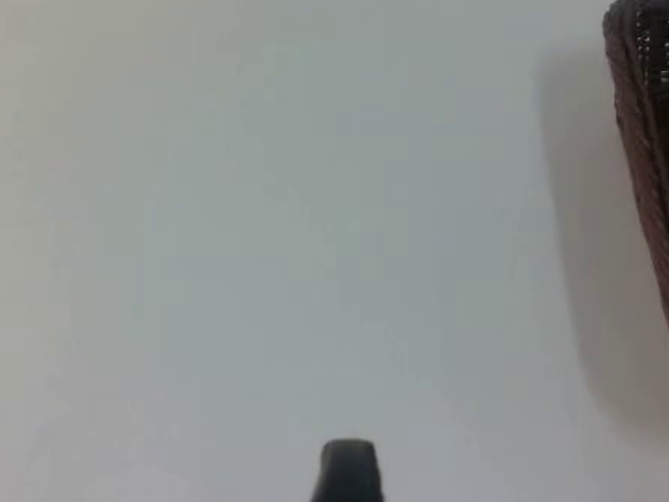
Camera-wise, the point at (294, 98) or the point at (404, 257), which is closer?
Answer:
point at (404, 257)
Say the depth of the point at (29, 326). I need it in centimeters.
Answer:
48.1
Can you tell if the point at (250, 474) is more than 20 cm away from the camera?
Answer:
yes
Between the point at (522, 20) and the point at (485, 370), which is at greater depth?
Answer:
point at (522, 20)
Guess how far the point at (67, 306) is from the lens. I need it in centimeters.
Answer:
49.0
